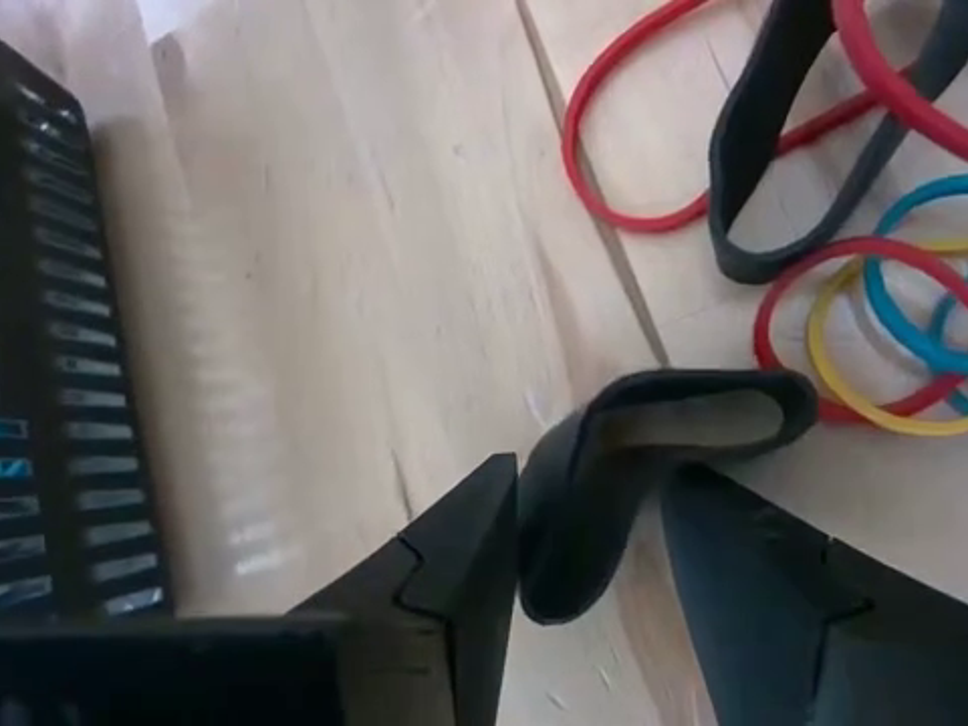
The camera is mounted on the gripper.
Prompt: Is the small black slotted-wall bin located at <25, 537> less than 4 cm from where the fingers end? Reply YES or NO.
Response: NO

